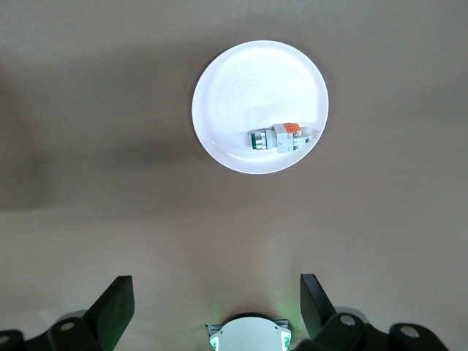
**To line the hand up with the white plate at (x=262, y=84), how far left or right, and how far up or down? Answer in a sentence.**
In the wrist camera view, aligning the jaws with the white plate takes a move of 48 millimeters right and 157 millimeters up.

**What's the camera's distance to the white plate? Answer in a sentence.**
The white plate lies at roughly 377 millimeters from the camera.

